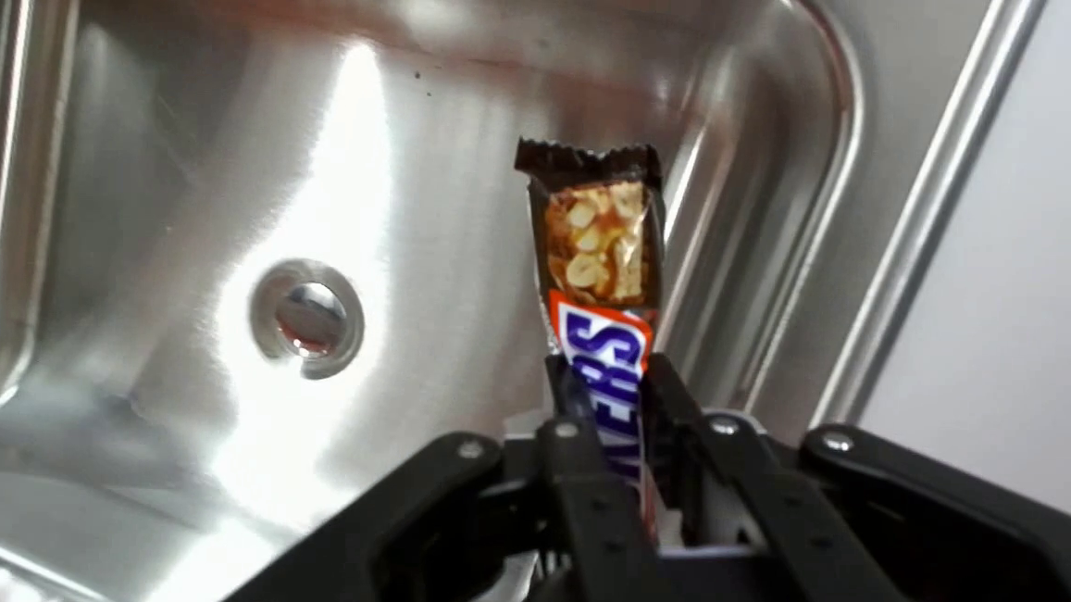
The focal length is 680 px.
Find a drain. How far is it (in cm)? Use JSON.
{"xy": [307, 311], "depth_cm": 37.7}
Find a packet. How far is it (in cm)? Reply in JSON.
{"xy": [595, 202], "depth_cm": 14.9}
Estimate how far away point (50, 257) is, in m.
0.40
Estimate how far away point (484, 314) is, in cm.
35.0
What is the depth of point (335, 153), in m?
0.36
